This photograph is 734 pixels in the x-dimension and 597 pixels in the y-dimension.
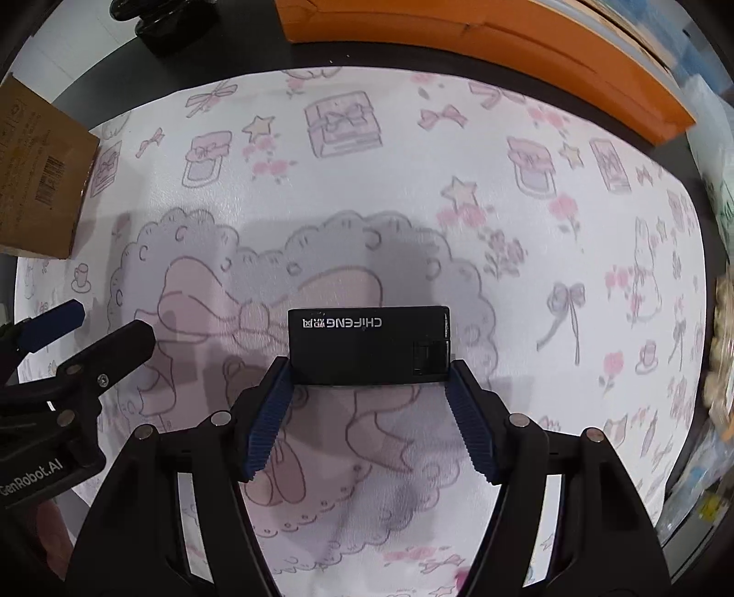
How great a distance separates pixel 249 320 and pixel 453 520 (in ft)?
0.54

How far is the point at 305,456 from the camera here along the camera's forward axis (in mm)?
130

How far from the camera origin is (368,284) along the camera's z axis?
140 millimetres

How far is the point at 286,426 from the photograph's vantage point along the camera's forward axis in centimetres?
13.1

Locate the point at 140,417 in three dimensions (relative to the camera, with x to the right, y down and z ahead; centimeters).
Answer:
(-14.7, 7.5, 12.8)

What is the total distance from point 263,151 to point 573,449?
20.7 centimetres

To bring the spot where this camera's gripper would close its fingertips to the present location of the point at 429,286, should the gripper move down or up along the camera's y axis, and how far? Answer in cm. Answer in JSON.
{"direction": "up", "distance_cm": 4.5}

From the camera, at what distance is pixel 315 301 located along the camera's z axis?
0.14 meters

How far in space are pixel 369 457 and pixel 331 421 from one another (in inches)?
1.09

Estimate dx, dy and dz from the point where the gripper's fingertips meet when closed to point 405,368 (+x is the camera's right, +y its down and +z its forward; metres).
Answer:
(0.016, -0.008, -0.010)

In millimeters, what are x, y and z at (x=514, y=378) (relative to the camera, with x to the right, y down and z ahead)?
(82, 41, 135)

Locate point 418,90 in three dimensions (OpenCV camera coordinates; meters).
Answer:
(0.037, -0.149, 0.154)

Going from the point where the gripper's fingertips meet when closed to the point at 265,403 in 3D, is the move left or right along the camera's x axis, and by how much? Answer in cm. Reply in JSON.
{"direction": "left", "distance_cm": 3.5}

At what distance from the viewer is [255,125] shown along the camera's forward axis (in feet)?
0.48

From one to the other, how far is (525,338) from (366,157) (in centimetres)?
13.6

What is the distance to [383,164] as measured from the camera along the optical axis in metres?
0.15

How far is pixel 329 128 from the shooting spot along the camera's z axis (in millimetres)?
149

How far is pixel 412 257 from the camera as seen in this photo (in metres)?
0.14

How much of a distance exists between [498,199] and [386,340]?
4.26 inches

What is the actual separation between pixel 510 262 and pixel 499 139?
89 mm

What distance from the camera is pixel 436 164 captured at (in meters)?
0.15

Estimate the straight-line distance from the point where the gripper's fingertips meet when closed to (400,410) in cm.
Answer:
2.4
